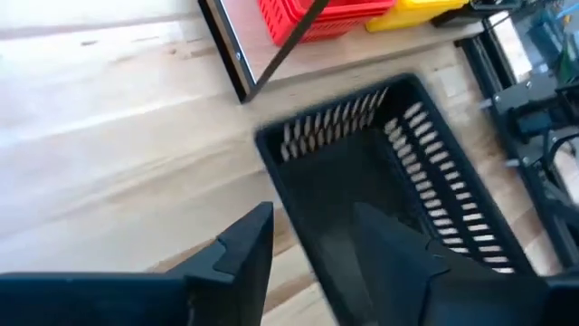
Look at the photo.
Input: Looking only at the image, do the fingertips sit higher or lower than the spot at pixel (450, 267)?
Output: The fingertips are higher in the image.
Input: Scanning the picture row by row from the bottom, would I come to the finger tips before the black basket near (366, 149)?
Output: Yep.
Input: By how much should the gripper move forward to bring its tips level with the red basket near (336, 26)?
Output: 23.4 centimeters in the pointing direction.
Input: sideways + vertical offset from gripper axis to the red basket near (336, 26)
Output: Go 3.6 centimeters to the right and 8.7 centimeters up.
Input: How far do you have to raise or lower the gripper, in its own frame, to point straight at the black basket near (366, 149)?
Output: It's 5.2 centimeters down in the gripper's frame.
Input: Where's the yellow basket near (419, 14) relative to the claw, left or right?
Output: Right for the yellow basket near (419, 14).
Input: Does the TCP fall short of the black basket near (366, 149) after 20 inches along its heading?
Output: Nope.
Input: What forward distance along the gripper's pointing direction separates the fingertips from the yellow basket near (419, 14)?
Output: Looks like 30.0 centimeters.
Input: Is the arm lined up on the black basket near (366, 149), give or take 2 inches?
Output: Nope.
